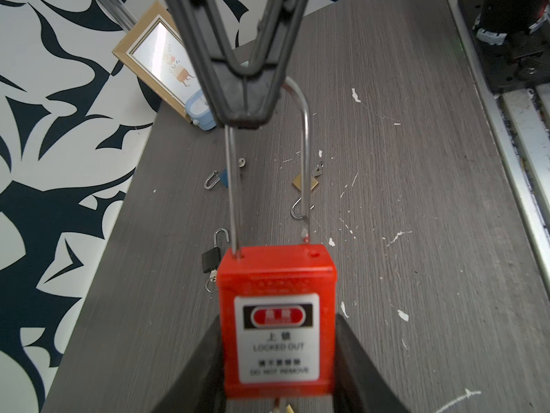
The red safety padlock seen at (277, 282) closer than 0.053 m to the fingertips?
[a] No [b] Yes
[b] Yes
